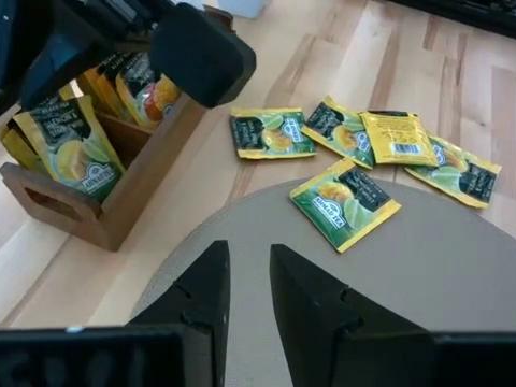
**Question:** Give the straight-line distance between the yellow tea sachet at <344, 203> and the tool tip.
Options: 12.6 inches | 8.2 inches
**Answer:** 8.2 inches

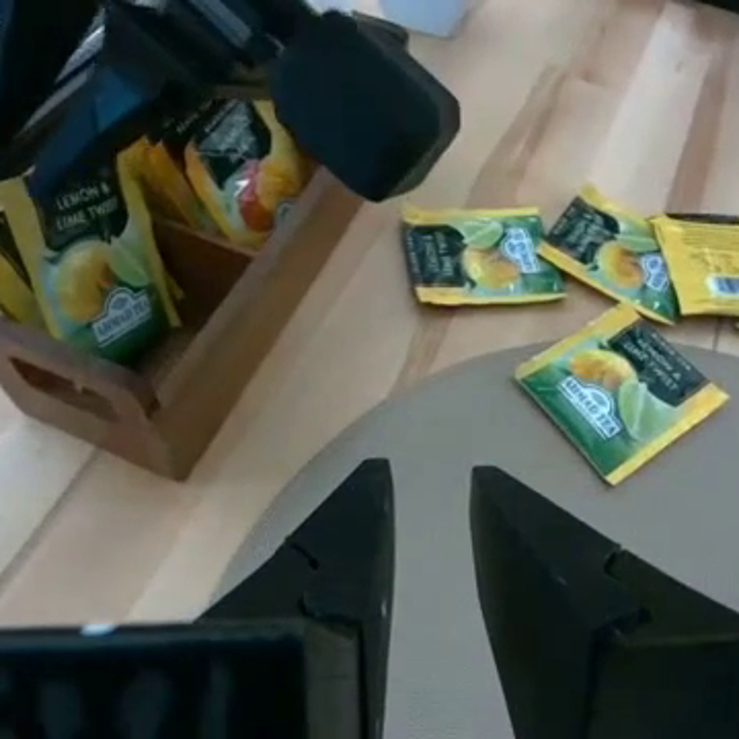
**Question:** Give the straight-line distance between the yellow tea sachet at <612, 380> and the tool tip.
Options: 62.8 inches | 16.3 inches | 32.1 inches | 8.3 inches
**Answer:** 8.3 inches

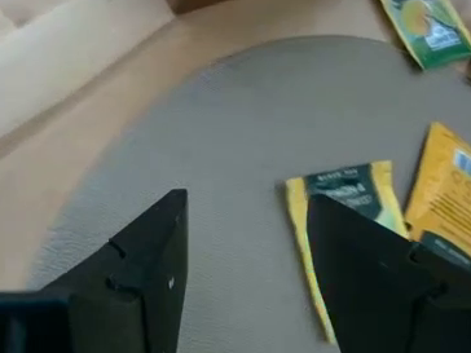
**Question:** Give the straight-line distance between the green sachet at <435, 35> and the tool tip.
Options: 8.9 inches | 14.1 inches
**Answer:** 8.9 inches

